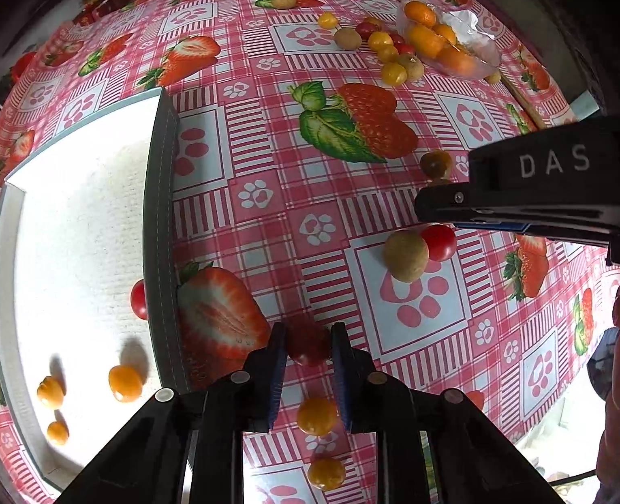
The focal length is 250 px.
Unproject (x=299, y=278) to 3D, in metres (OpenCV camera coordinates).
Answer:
(-0.006, 0.014, 0.132)

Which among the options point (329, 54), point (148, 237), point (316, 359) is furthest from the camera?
point (329, 54)

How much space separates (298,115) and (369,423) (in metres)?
0.17

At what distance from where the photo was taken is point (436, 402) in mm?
64

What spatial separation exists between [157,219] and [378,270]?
0.12 meters

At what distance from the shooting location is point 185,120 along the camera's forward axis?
14.4 cm

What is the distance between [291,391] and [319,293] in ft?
0.18

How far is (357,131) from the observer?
0.15 meters

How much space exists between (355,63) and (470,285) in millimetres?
200

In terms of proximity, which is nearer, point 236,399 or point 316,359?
point 236,399

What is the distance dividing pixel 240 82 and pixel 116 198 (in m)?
0.12

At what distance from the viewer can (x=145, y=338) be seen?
0.369 ft

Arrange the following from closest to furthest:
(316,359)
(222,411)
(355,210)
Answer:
(222,411), (316,359), (355,210)

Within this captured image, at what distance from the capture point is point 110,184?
127mm

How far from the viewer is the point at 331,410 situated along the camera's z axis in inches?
4.31

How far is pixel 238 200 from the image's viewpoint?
0.14 meters

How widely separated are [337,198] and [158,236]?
99mm

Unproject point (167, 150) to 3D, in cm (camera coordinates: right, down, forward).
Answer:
(-8.2, -6.0, 11.9)

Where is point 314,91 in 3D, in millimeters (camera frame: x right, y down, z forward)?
(3, -118, 158)

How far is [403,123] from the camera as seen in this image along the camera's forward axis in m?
0.16

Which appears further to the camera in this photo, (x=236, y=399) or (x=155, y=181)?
(x=155, y=181)

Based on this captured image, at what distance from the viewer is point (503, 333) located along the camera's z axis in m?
0.14

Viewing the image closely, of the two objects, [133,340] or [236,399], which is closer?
[236,399]
